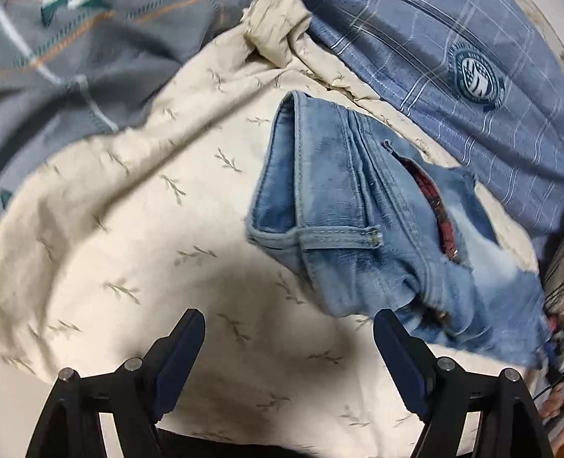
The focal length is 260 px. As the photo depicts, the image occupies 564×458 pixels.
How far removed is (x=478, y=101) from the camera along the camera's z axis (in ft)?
1.107

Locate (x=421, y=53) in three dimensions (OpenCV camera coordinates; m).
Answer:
(0.227, -0.296, 0.303)

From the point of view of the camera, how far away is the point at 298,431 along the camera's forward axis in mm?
124

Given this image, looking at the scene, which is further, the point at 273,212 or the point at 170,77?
the point at 170,77

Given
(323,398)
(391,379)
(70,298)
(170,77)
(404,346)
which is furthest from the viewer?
(170,77)

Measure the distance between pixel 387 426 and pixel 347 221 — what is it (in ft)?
0.538

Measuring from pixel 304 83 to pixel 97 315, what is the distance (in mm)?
331

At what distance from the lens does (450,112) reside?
35.7cm

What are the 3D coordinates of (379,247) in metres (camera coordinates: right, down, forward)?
(0.055, 0.010, 0.137)

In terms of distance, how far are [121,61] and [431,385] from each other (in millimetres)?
264

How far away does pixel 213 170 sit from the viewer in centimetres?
18.0

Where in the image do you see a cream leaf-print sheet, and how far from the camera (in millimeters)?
(164, 216), 152 millimeters

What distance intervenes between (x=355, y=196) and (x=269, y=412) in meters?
0.143

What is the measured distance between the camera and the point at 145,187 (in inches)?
6.06

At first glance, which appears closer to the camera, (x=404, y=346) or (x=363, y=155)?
(x=404, y=346)

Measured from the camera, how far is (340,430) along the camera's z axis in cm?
13.1

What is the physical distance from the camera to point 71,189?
105 millimetres

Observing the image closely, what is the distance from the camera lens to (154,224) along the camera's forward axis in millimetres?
147

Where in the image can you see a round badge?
(455, 50)
